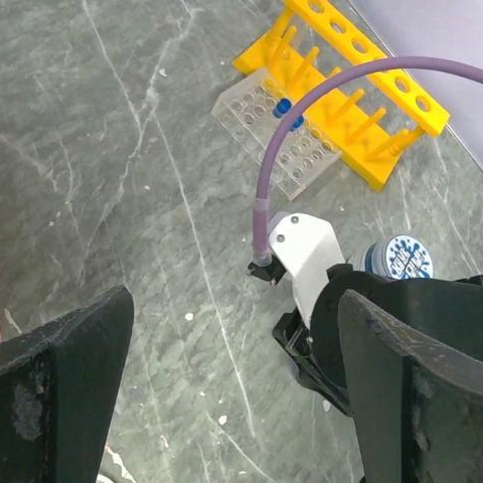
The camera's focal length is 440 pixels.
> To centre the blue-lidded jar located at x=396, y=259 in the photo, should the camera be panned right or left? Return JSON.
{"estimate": "right"}
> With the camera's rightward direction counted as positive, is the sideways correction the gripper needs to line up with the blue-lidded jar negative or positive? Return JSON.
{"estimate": "positive"}
